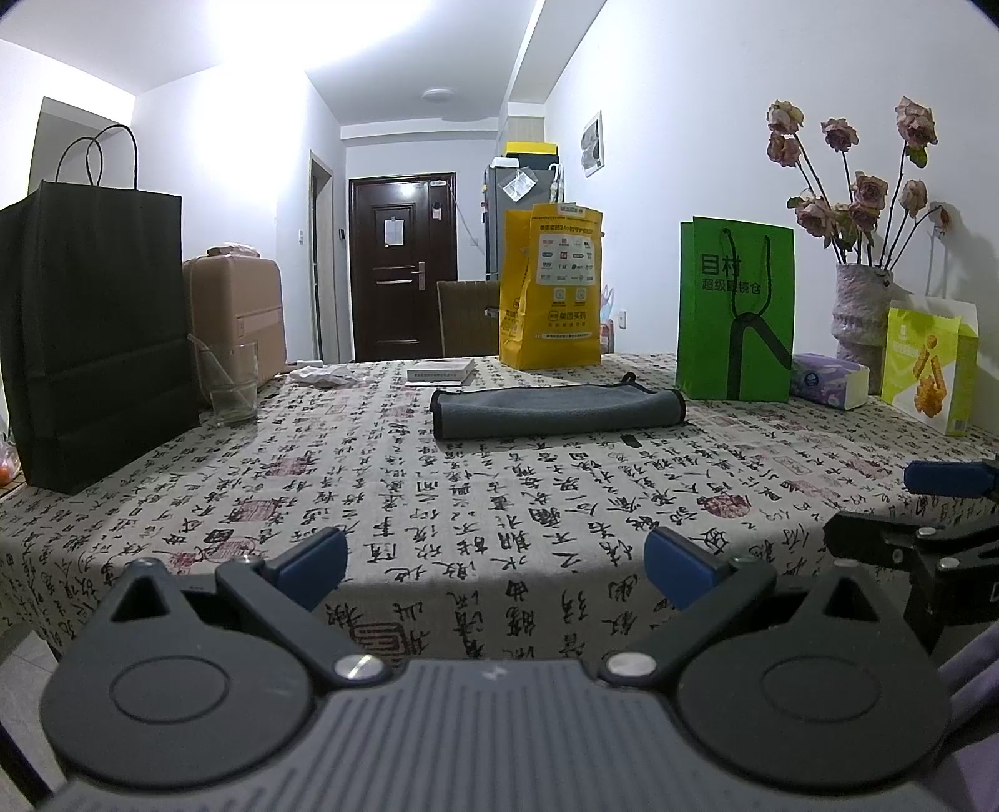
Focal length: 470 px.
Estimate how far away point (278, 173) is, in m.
2.62
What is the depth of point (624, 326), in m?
2.30
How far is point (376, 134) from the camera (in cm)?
425.2
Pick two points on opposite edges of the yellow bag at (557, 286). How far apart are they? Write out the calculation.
True size: about 19.6 cm
Edge pixels: (500, 286), (600, 287)
Size in pixels = sqrt((600 - 500)^2 + (287 - 286)^2) = 100 px
